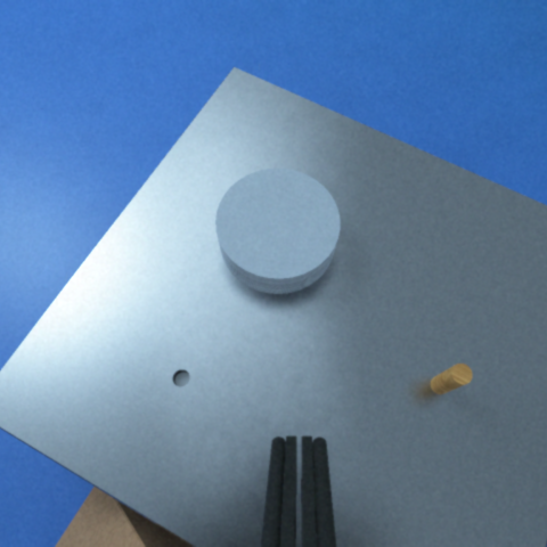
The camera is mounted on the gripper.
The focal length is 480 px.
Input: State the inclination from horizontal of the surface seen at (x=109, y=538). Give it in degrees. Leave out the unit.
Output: 56
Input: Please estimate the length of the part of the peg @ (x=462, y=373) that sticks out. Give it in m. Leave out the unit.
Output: 0.022
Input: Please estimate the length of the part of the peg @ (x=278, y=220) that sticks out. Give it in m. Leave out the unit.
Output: 0.016
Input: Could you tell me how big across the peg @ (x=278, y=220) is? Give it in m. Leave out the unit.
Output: 0.046
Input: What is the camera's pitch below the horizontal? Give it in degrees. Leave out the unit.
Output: 68
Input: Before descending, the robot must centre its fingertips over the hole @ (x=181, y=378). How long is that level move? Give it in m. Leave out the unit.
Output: 0.047
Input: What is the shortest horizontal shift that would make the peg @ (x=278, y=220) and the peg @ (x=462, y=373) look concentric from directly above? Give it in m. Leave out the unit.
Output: 0.081
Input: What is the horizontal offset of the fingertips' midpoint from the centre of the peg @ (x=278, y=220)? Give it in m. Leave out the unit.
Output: 0.082
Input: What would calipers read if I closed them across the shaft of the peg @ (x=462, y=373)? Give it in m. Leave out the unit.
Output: 0.007
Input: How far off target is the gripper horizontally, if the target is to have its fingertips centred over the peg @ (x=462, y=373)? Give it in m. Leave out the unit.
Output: 0.059
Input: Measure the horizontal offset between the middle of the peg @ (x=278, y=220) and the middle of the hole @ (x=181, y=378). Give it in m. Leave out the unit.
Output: 0.064
